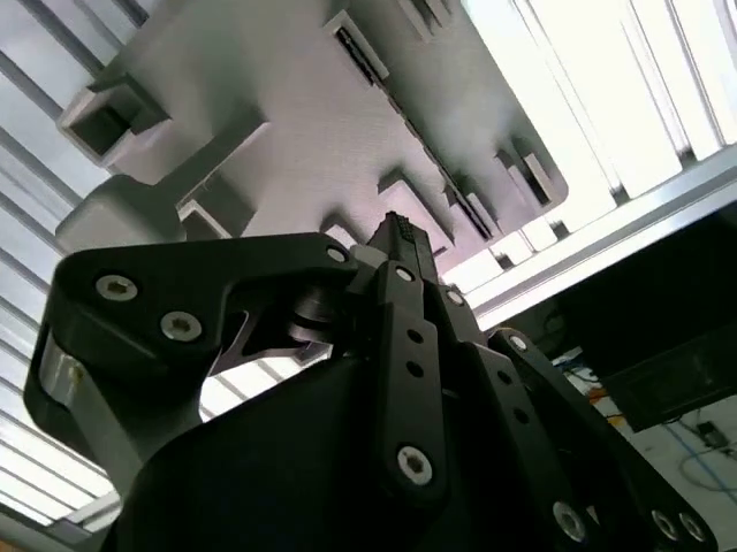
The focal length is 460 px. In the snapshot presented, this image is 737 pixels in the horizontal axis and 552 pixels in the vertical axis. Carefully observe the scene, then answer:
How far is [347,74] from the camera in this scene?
24.0cm

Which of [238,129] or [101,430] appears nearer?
[101,430]

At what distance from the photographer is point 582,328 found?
1.116m

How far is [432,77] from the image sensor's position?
0.238 meters

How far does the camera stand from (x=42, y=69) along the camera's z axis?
9.90 inches

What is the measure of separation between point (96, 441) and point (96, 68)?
249 millimetres

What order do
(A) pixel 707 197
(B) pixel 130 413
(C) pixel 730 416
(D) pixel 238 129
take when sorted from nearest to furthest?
(B) pixel 130 413
(D) pixel 238 129
(A) pixel 707 197
(C) pixel 730 416

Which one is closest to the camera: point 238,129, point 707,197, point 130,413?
point 130,413

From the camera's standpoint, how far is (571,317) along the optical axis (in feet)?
3.930

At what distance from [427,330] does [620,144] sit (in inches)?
8.74

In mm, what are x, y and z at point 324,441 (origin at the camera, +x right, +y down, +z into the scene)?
(-7, 26, 71)

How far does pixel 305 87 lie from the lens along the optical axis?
0.244 m

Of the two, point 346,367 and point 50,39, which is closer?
point 346,367

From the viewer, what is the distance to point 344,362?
0.295 feet

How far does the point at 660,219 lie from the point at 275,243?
0.883 feet

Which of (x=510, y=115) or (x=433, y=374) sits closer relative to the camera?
(x=433, y=374)

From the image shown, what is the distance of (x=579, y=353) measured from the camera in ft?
3.537

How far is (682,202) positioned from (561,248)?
7.4 cm

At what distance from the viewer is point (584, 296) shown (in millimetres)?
1201

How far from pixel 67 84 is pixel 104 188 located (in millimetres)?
173

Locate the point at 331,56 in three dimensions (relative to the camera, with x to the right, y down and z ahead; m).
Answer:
(-0.019, -0.112, 0.235)

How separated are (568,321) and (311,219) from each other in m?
1.127

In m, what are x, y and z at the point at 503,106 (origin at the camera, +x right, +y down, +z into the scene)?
(0.074, -0.090, 0.245)
